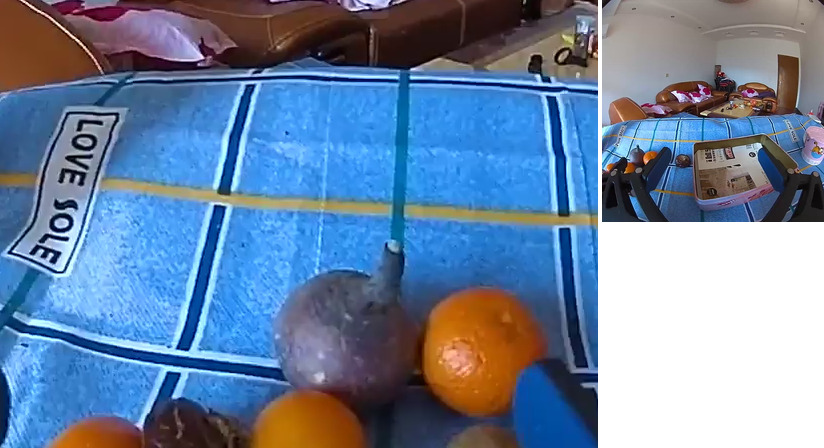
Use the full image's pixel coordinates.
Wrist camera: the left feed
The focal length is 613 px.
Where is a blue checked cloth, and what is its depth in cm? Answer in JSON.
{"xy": [278, 167], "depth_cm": 28.4}
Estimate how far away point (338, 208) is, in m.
0.268
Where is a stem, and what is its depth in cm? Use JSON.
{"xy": [390, 272], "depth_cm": 19.0}
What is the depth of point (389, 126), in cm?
28.8
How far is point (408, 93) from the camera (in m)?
0.299
